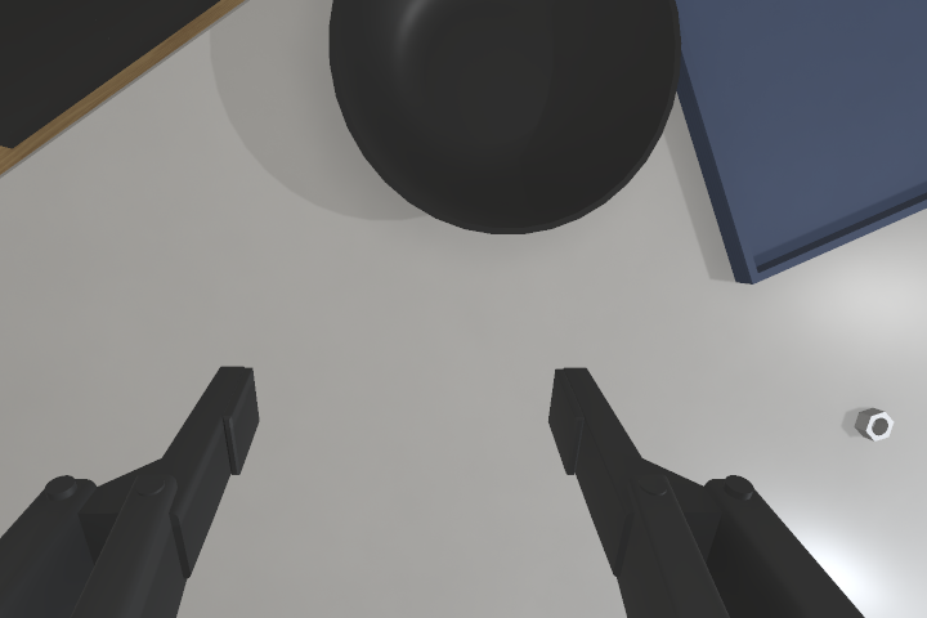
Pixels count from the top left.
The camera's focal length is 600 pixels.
Along its own axes, the gripper should go toward the nut by 28.1 centimetres to the right and 13.7 centimetres down.
The lateral and vertical move bringing the gripper in line with the bowl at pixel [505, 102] is 5.1 centimetres to the right and 4.3 centimetres up.
To land the fingertips on the spot at pixel [695, 140], translate the gripper 15.5 centimetres to the right, 2.2 centimetres up and 20.2 centimetres forward.
